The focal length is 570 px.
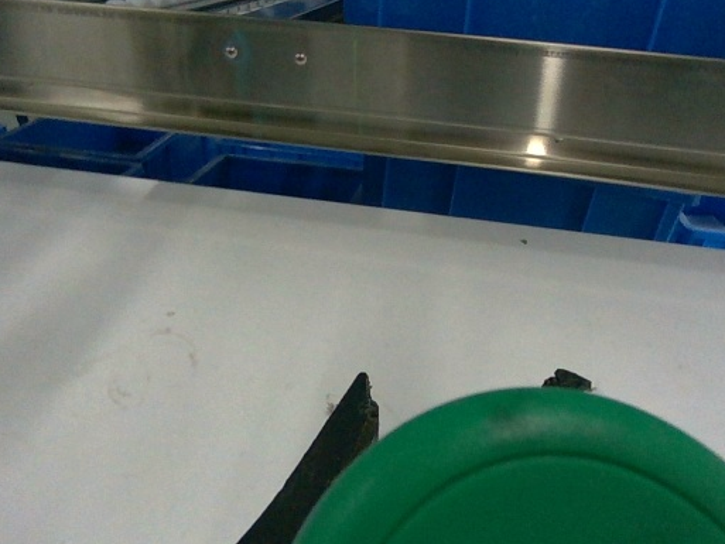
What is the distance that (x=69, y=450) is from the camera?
1.186ft

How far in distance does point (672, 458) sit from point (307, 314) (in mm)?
381

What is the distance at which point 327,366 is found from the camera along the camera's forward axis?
1.327 feet

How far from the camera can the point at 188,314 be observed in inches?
17.55

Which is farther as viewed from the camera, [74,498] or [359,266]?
[359,266]

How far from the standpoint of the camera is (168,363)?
0.410 metres

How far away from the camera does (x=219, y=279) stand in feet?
1.563

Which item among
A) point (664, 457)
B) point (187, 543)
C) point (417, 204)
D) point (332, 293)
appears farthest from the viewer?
point (417, 204)

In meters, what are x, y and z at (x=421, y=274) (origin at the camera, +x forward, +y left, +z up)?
(0.475, -0.050, -0.002)

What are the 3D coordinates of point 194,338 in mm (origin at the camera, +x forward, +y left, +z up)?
(428, 123, -49)

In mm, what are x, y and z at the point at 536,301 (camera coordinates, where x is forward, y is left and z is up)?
(450, -141, -24)

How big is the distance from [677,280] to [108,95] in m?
0.509

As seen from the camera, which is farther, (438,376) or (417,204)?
(417,204)

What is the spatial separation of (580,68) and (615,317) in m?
0.193

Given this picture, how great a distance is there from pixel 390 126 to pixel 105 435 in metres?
0.292

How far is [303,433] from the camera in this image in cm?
36.6

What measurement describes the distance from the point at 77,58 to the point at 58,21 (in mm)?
29

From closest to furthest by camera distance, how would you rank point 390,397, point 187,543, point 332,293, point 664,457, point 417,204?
1. point 664,457
2. point 187,543
3. point 390,397
4. point 332,293
5. point 417,204

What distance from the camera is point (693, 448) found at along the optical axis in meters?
0.073

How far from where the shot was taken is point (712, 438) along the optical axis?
1.165 ft

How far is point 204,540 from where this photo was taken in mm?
317

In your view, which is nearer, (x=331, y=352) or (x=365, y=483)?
(x=365, y=483)
